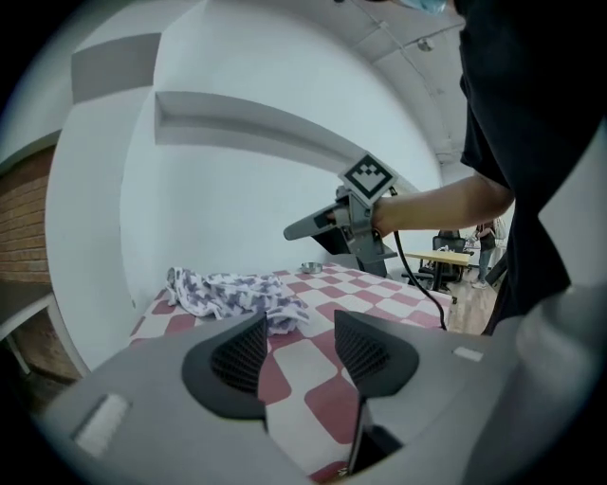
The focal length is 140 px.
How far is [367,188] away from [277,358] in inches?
11.25

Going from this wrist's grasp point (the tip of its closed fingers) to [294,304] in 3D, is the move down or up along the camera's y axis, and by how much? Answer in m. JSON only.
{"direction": "down", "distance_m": 0.059}

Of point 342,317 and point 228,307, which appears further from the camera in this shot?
point 228,307

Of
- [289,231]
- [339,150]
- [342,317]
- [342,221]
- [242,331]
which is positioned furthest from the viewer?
[339,150]

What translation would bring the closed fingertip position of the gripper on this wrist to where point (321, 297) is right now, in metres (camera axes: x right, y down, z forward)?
(0.046, 0.109, 0.287)

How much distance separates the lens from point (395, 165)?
1024mm

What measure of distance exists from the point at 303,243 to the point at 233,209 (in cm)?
38.8

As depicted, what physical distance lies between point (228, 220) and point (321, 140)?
2.202 feet

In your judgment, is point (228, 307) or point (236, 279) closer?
point (228, 307)

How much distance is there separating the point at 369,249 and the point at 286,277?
17.06 inches

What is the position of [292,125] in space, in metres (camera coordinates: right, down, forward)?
(-0.049, -0.575, 0.584)

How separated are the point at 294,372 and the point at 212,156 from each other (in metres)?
0.748

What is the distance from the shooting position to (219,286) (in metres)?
0.304

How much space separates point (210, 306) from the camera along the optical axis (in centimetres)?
27.6

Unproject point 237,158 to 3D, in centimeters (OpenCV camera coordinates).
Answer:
(-29.2, -37.7, 55.5)

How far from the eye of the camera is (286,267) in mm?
724

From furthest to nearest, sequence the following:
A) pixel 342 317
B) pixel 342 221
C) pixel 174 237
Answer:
pixel 174 237 > pixel 342 221 > pixel 342 317

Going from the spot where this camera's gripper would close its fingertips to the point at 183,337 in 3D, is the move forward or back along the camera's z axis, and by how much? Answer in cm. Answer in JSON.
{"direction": "back", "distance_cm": 5.3}

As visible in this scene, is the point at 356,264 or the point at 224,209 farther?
the point at 356,264

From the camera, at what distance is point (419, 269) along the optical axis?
148.6cm

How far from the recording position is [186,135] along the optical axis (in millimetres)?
422

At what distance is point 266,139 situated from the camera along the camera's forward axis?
612mm

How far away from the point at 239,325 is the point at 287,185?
2.319 feet

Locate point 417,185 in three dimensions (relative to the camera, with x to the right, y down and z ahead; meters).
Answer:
(1.406, -0.699, 1.396)

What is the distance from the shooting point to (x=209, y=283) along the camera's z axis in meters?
0.310

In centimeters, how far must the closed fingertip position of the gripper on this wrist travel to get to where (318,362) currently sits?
14.7

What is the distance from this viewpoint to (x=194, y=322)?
0.799 ft
